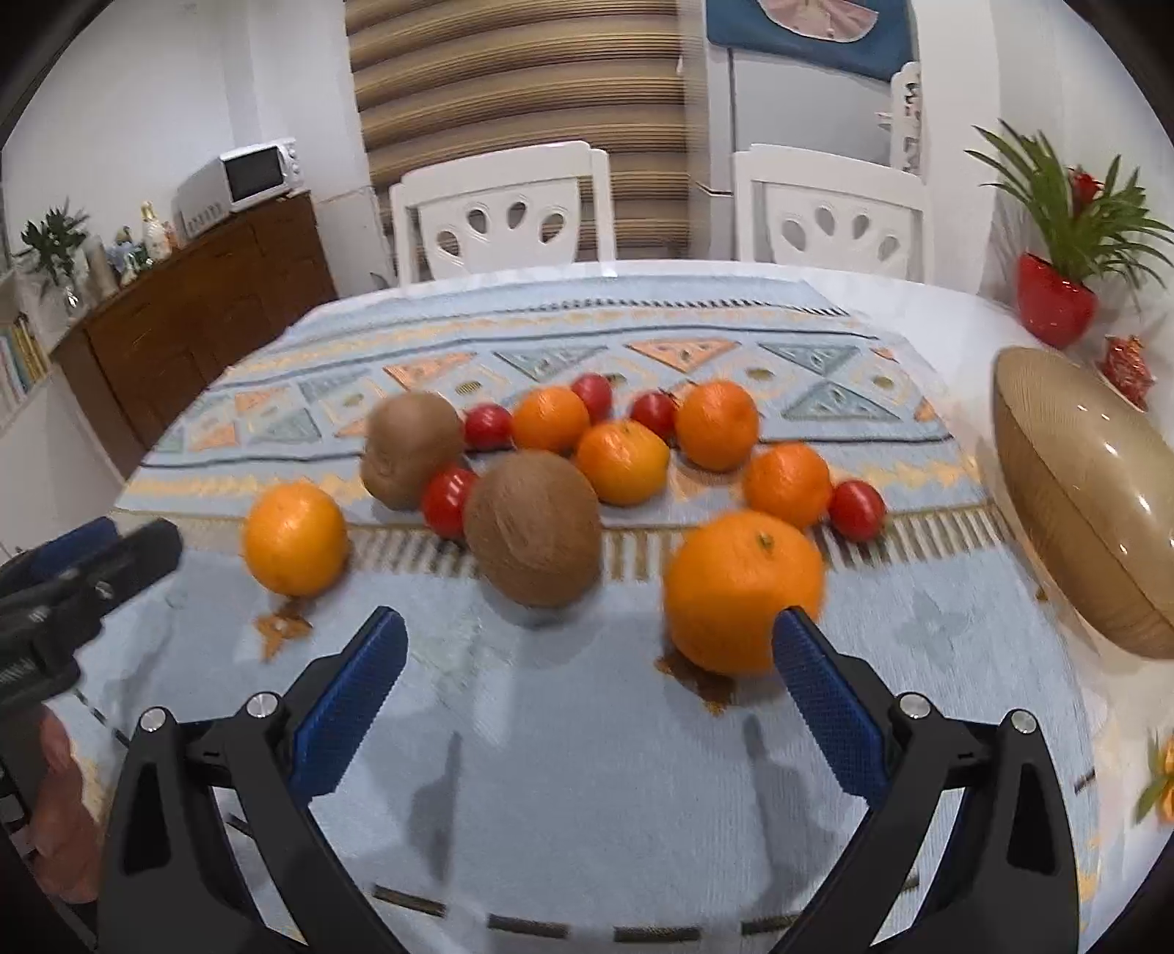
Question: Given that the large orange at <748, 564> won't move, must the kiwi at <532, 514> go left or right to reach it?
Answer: right

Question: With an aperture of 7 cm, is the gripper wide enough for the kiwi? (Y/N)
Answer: Y

